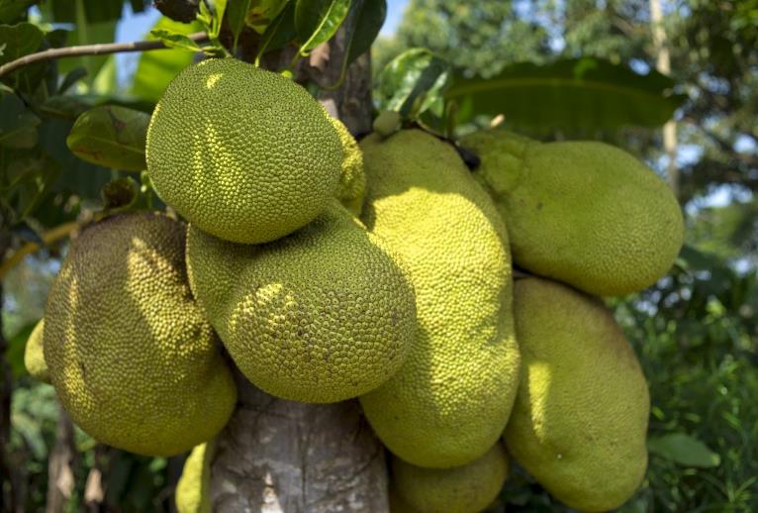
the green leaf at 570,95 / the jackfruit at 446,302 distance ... 106.7 centimetres
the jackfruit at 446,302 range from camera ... 158.4 centimetres
